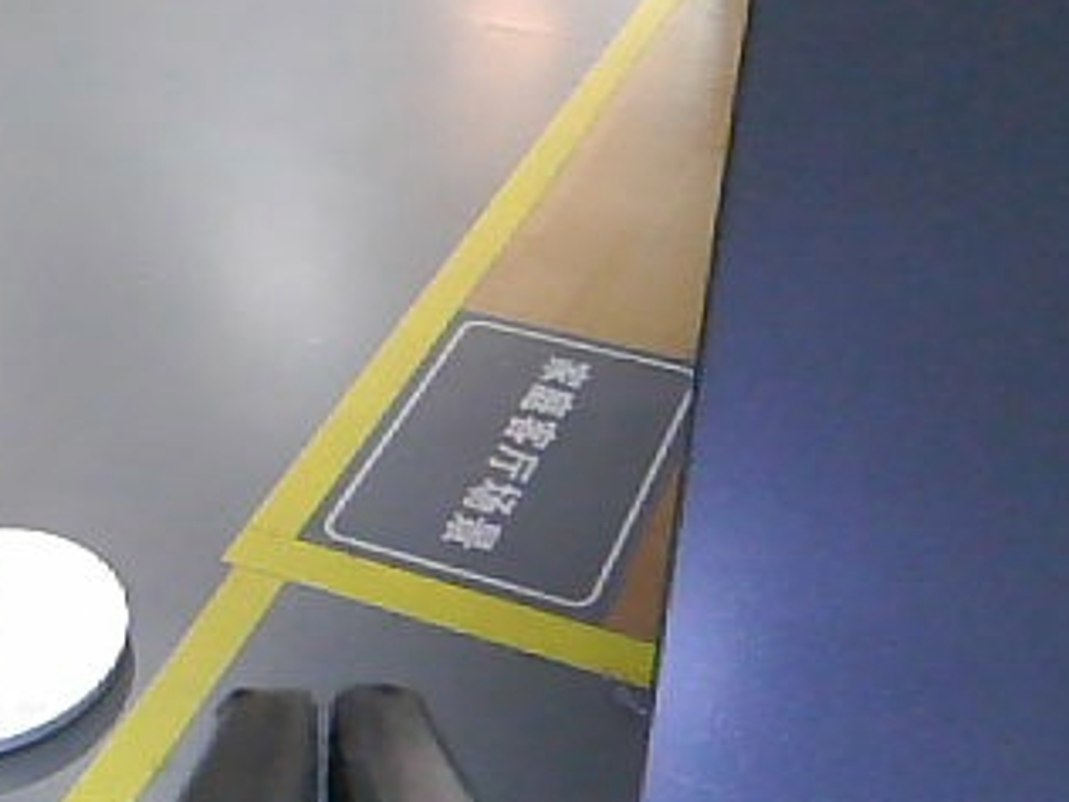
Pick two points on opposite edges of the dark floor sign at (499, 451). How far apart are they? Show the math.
Actual span ≈ 28.7 cm
Edges: (392, 422), (646, 493)
Apparent span = sqrt((646 - 392)^2 + (493 - 422)^2) = 264 px
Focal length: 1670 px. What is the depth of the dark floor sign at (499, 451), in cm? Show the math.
Distance = focal length * actual span / apparent span = 1670 * 28.7 / 264 = 181.5 cm
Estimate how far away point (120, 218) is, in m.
2.25
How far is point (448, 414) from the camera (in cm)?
185.1
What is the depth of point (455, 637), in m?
1.56
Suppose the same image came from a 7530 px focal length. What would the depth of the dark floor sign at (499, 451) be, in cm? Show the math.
Distance = focal length * actual span / apparent span = 7530 * 28.7 / 264 = 818.6 cm
